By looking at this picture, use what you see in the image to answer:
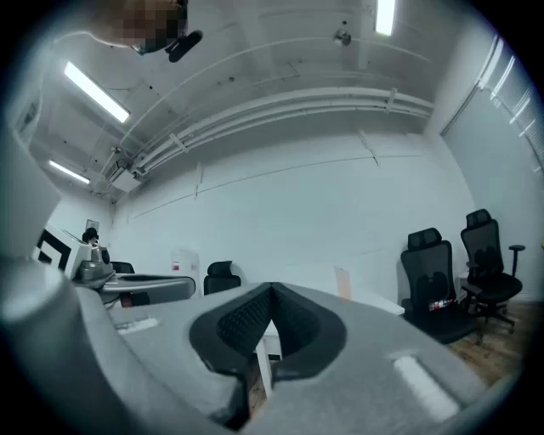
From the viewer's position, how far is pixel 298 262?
1.19 m

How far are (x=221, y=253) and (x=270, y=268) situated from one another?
0.60 metres

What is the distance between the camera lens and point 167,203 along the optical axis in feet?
6.19

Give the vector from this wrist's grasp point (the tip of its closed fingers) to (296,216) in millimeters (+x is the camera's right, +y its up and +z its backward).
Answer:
(259, 54, -1222)

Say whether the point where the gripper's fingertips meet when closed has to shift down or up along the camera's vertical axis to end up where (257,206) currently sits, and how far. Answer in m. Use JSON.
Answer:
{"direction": "up", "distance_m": 0.171}

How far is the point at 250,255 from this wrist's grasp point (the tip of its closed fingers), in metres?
1.28

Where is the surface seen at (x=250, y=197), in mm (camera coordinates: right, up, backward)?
(-263, 226, -1519)

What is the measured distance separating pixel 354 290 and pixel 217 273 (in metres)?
1.36

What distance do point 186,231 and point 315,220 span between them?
1691mm

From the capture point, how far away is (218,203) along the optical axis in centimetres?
160.7

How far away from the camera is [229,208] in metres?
1.54

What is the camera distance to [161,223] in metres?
1.79

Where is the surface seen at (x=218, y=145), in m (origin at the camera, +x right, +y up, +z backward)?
(-0.942, 1.250, -2.003)

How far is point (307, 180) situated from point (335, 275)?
1.05 metres

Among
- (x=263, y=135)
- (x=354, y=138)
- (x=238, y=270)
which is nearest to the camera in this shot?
(x=238, y=270)

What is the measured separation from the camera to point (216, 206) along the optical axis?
1600mm

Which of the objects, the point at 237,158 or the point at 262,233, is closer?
the point at 262,233

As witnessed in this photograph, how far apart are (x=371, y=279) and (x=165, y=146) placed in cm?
307.2

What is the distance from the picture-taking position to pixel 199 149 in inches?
84.29

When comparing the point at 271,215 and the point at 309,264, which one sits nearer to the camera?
the point at 309,264

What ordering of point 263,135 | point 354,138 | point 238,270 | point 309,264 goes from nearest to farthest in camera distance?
point 309,264 → point 238,270 → point 354,138 → point 263,135

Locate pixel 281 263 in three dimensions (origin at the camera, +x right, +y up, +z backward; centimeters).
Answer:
(9.5, -47.1, -121.9)

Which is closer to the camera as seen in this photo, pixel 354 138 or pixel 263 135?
pixel 354 138

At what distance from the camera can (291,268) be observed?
1186 mm

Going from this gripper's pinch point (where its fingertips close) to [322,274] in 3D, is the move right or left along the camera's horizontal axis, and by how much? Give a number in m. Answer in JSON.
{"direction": "right", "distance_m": 0.481}

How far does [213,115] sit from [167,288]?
187.5cm

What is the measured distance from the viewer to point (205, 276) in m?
1.35
